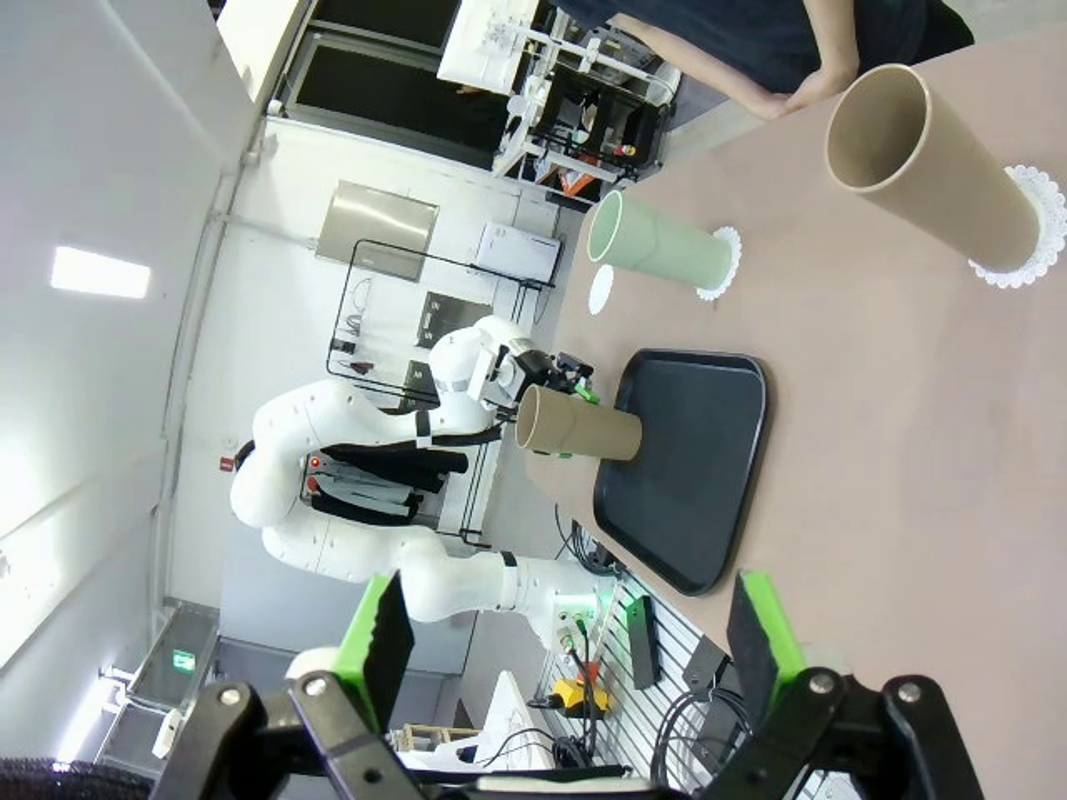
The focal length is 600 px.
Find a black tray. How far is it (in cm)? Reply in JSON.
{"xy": [672, 504], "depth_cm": 69.7}
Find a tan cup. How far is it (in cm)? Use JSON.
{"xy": [969, 199], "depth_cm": 26.4}
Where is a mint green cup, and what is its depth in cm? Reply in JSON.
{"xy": [631, 237], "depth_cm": 64.0}
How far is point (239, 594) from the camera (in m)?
4.024
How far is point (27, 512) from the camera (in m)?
2.072
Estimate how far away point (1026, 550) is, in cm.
27.8
